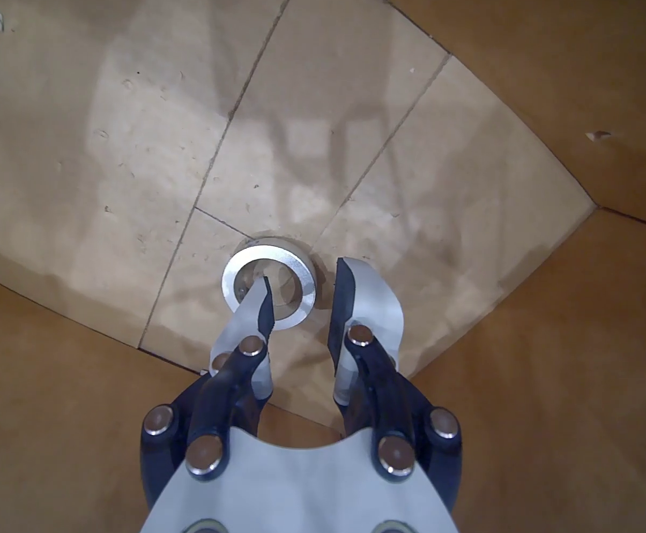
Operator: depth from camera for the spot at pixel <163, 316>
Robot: 15.6 centimeters
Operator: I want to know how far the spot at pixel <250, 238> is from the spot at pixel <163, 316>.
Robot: 7.7 centimeters
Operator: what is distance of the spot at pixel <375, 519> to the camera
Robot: 5.2 centimeters
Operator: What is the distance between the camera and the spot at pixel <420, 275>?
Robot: 15.1 centimeters
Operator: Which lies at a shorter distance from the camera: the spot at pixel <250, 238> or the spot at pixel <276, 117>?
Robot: The spot at pixel <276, 117>
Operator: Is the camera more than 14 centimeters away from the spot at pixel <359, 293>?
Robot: No
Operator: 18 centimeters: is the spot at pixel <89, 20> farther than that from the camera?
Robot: No
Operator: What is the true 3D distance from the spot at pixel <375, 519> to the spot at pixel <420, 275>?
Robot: 11.7 centimeters
